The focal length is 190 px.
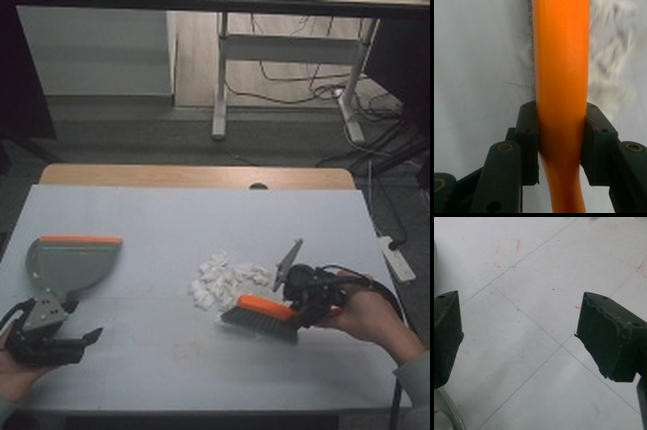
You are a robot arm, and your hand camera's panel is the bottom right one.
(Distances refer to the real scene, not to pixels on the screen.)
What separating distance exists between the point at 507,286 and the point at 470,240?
8.4 cm

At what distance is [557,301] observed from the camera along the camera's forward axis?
0.19 meters

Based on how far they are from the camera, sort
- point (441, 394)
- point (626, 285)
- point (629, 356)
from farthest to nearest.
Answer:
point (626, 285) > point (441, 394) > point (629, 356)

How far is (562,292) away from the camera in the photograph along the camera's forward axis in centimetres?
19.2

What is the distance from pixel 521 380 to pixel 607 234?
18.9 centimetres

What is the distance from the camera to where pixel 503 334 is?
6.56 inches

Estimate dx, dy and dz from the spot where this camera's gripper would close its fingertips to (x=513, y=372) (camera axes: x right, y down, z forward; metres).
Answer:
(-0.009, 0.044, 0.045)

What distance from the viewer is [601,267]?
209 millimetres

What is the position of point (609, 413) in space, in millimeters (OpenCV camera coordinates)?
(48, 64, 146)

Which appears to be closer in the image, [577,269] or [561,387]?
[561,387]

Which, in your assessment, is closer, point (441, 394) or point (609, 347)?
point (609, 347)

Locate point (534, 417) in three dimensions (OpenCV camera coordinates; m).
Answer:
(-0.005, 0.068, 0.139)

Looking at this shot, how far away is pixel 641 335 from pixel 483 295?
143mm

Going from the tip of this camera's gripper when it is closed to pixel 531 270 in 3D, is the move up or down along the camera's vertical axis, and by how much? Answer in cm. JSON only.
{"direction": "up", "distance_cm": 5.0}

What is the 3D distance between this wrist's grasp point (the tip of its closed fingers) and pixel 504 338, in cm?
6.3

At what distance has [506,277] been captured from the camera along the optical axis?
0.640 ft

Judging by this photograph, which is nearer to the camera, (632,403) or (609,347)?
(609,347)

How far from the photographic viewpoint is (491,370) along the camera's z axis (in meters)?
0.15

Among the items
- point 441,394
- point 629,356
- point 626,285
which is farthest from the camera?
point 626,285

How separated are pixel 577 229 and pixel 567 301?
0.10 m

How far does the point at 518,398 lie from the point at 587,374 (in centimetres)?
5.7

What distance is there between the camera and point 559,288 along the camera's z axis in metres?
0.19

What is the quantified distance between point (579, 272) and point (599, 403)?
0.12 m

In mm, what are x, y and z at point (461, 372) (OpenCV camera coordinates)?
(-64, 40, 148)

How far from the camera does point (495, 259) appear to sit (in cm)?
20.6

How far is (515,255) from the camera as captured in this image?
210mm

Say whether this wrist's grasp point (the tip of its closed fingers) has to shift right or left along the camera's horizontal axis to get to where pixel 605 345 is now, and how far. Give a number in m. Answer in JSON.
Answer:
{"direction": "right", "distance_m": 0.042}
